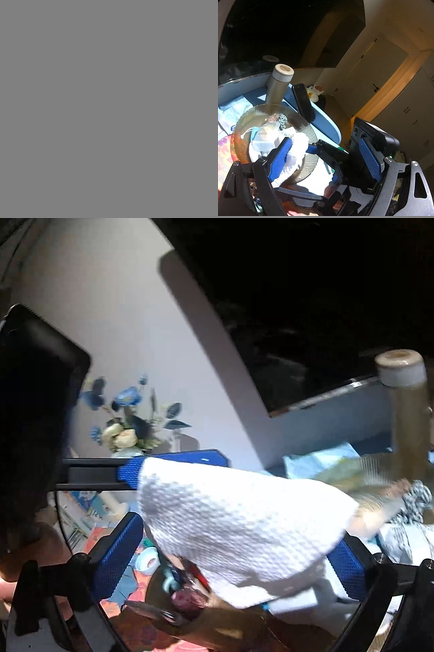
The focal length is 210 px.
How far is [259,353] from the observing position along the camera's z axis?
273mm

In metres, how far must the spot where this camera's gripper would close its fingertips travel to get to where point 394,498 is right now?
0.212

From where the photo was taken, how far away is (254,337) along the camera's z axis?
0.866ft

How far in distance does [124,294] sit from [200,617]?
1.932 ft

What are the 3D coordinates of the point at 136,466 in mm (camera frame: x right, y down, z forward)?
(-43, 16, 103)

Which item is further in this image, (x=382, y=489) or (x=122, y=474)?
(x=382, y=489)

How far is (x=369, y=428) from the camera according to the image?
358mm

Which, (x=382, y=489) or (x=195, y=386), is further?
(x=195, y=386)

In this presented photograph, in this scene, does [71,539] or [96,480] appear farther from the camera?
[71,539]

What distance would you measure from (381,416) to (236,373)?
32.4cm

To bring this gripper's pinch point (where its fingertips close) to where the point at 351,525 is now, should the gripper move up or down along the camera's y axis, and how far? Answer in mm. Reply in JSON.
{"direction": "down", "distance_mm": 44}

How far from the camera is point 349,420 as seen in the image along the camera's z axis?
14.43 inches

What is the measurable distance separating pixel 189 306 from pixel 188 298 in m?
0.018

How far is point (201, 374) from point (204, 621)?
1.369ft

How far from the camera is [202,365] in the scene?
416 mm

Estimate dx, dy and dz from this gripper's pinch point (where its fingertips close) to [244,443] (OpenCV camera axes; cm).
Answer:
(5.6, -3.0, 34.9)

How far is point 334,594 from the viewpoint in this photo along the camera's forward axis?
0.118 m

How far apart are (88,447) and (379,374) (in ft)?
2.724

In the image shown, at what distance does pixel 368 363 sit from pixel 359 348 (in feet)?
0.085

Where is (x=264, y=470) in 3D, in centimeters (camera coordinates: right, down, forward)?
(11.6, 8.6, 49.1)

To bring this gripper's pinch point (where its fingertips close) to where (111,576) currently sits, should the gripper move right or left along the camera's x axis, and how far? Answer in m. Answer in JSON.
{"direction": "left", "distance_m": 0.054}

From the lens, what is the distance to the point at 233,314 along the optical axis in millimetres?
257

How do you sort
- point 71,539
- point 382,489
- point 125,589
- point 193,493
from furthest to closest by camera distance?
1. point 71,539
2. point 125,589
3. point 382,489
4. point 193,493

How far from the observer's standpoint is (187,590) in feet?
0.433

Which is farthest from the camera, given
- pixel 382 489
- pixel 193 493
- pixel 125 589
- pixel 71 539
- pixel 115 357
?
pixel 71 539

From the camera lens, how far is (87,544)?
562mm

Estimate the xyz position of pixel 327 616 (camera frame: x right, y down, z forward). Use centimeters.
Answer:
(9.3, 15.2, 10.3)
